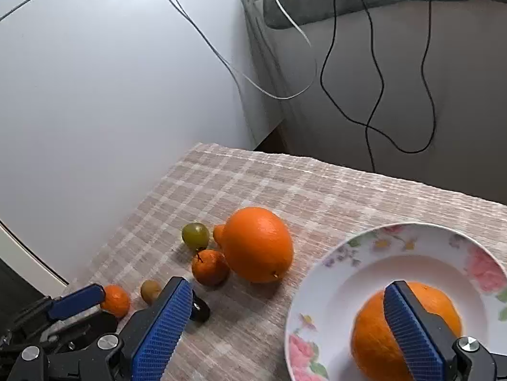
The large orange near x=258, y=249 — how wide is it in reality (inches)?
2.5
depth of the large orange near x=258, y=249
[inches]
9.7
